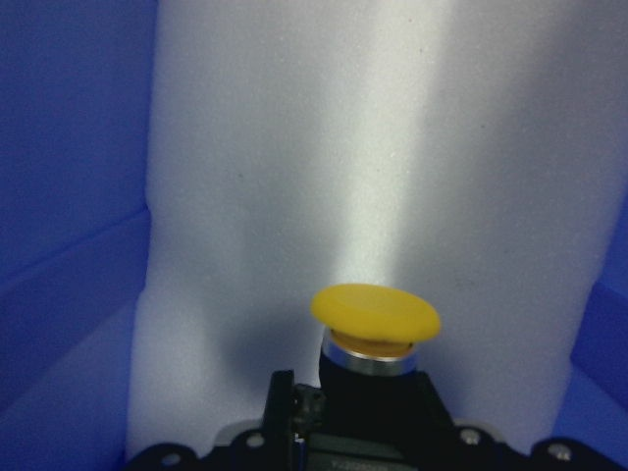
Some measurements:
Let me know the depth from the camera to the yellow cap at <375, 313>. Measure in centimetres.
15.3 centimetres.
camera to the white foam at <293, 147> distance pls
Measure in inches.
6.5 inches.
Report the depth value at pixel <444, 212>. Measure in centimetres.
17.0 centimetres.
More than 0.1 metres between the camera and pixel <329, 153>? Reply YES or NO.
YES.
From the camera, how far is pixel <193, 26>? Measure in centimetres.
15.6 centimetres.
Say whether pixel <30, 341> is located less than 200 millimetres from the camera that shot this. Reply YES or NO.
YES.
